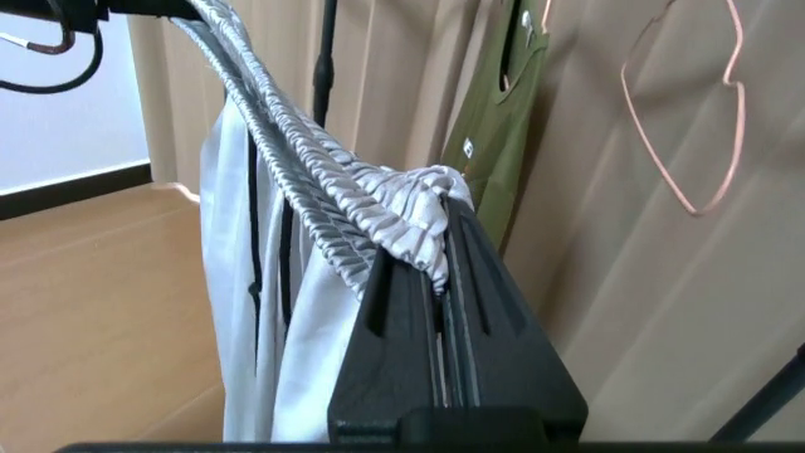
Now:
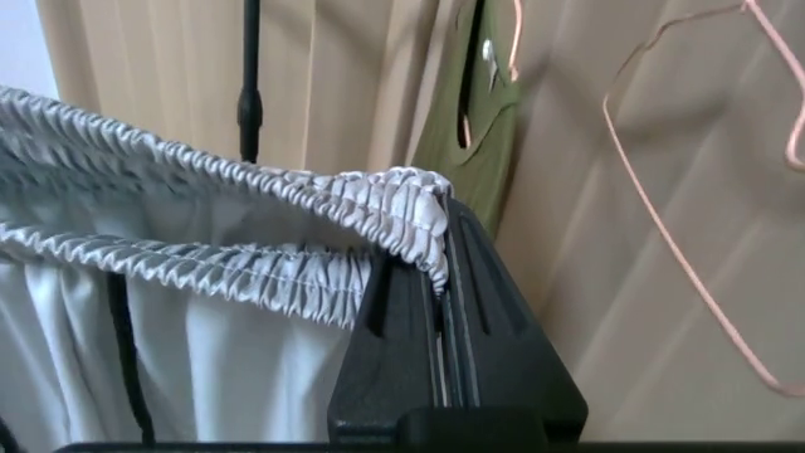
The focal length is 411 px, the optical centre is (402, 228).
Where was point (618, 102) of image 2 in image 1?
[637, 71]
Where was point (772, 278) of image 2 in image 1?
[767, 224]
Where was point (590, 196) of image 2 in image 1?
[609, 154]
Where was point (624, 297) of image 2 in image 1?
[637, 245]
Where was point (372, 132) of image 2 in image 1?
[420, 100]
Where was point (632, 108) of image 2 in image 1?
[648, 76]
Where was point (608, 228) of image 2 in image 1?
[624, 182]
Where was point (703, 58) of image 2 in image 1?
[709, 31]
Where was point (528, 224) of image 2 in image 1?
[554, 180]
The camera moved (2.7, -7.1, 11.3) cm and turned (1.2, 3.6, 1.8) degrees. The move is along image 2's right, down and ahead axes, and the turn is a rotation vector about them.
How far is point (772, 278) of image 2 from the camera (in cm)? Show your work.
Match in image 1: (767, 224)
Lens distortion: small
With the camera's turn undone = (767, 224) rotated by (-1.2, -3.6, -1.8) degrees = (723, 222)
Shift in y = 222 - 278 = -56 px
Pixels from centre = 222 - 228 = -6 px
Depth = (focal length * move down - pixels from centre * move ahead) / shift = (411 * (-7.1) - (-6) * 11.3) / (-56) = (-2918.1 - (-67.8)) / (-56) = -2850.3 / (-56) = 50.9 cm
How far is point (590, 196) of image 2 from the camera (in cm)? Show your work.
Match in image 1: (609, 154)
Lens distortion: small
With the camera's turn undone = (609, 154) rotated by (-1.2, -3.6, -1.8) degrees = (575, 159)
Shift in y = 159 - 196 = -37 px
Pixels from centre = 159 - 228 = -69 px
Depth = (focal length * move down - pixels from centre * move ahead) / shift = (411 * (-7.1) - (-69) * 11.3) / (-37) = (-2918.1 - (-779.7)) / (-37) = -2138.4 / (-37) = 57.8 cm
